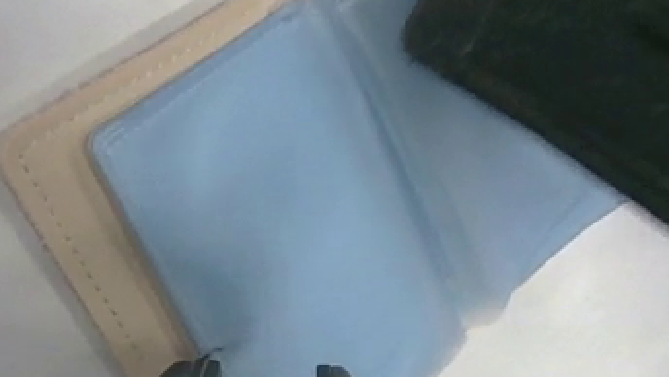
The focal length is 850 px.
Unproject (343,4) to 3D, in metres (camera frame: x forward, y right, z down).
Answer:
(0.178, 0.001, -0.037)

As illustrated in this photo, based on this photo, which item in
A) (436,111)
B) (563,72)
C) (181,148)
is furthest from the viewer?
(436,111)

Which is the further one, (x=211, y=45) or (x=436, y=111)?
(x=436, y=111)

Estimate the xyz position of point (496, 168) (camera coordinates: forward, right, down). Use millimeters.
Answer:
(212, 40, -5)

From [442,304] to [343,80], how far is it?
0.065m

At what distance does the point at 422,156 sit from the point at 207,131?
5.6 cm

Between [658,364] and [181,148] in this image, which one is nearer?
[181,148]

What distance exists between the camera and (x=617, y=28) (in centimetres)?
13.0

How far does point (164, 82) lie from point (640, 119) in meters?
0.082

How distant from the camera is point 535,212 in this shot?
226 mm

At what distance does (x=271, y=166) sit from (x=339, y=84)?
23 mm

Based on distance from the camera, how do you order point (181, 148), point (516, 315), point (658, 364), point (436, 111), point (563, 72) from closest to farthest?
point (563, 72) → point (181, 148) → point (436, 111) → point (516, 315) → point (658, 364)

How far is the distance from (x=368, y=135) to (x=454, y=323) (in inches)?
2.34

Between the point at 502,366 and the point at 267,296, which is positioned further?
the point at 502,366

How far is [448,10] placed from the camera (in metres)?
0.141

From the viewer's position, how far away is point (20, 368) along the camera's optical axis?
14.7cm

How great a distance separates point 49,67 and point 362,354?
0.096 metres

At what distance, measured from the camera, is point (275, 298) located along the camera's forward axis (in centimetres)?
17.7

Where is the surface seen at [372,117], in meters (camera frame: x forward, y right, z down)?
(0.186, 0.008, -0.015)

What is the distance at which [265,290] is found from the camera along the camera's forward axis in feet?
0.575

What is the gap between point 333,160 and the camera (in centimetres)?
18.1

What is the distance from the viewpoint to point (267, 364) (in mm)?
179

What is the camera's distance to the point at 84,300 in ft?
0.502
